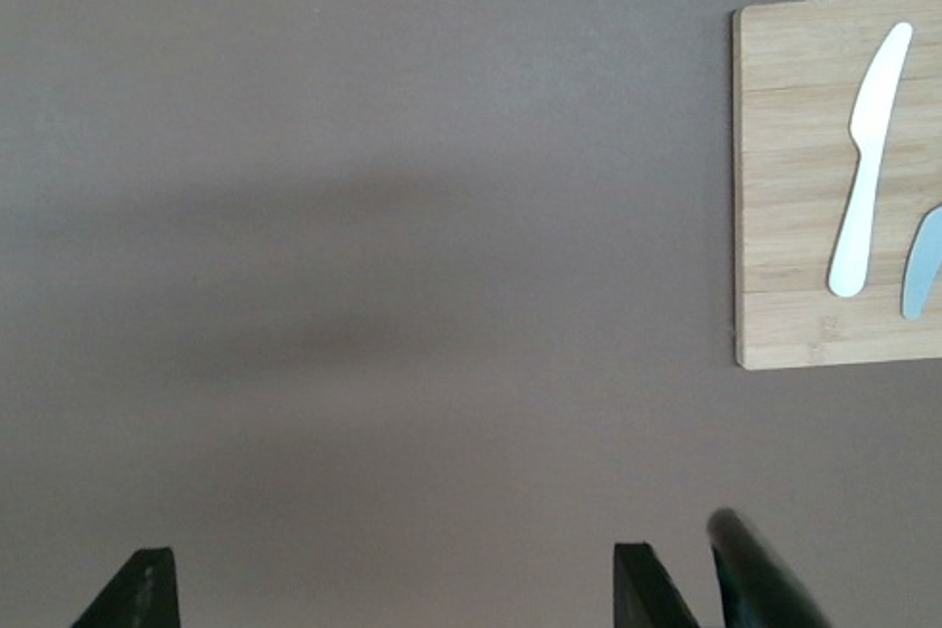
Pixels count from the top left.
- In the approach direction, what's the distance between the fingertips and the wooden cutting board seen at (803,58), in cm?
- 32.0 cm along the approach axis.
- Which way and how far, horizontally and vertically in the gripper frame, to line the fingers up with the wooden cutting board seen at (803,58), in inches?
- The alignment correction needed for the wooden cutting board seen at (803,58) in gripper coordinates is 9.5 in to the right and 6.6 in up.
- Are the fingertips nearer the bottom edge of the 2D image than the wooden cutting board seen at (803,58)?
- Yes.
